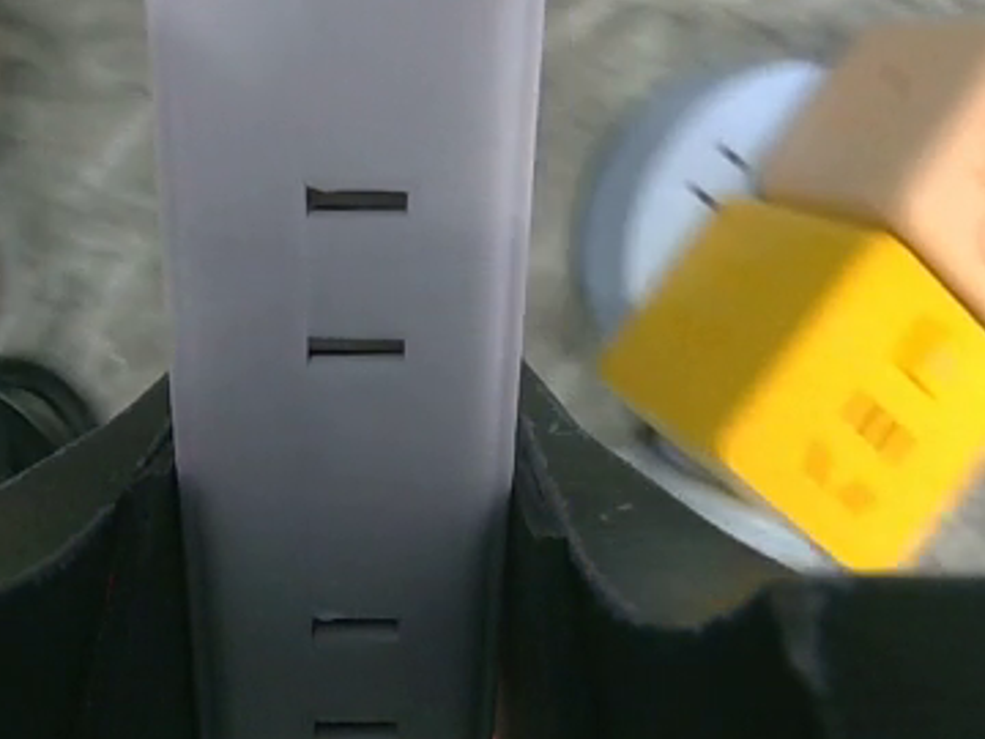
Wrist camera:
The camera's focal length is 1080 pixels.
**In the image, which direction should the yellow cube seen at <794, 351> be nudged to increase its distance from the peach socket cube seen at <959, 132>, right or left?
1: right 2: left**
2

**Turning the photo upside down by flipping it top to bottom, on which side would the yellow cube seen at <794, 351> appear, left or right?
1: left 2: right**
2

**With y measured upward from the image's bottom edge, which of the peach socket cube seen at <959, 132> or the yellow cube seen at <794, 351> comes first when sorting by y descending?
1: the peach socket cube 2: the yellow cube**
1

